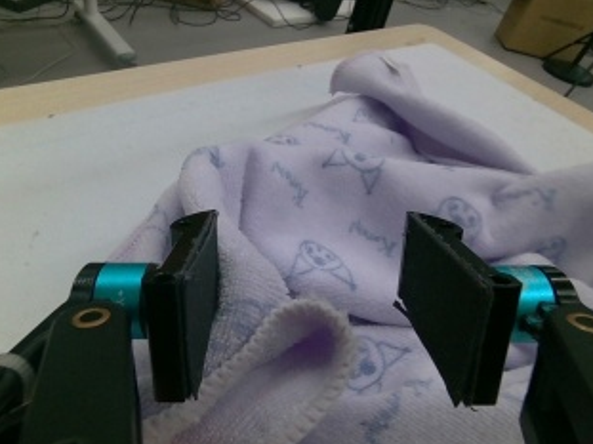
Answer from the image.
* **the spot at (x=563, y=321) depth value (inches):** 3
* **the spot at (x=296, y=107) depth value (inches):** 12
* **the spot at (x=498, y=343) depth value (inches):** 3
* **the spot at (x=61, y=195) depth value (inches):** 8
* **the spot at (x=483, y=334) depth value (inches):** 3
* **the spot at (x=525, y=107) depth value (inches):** 15
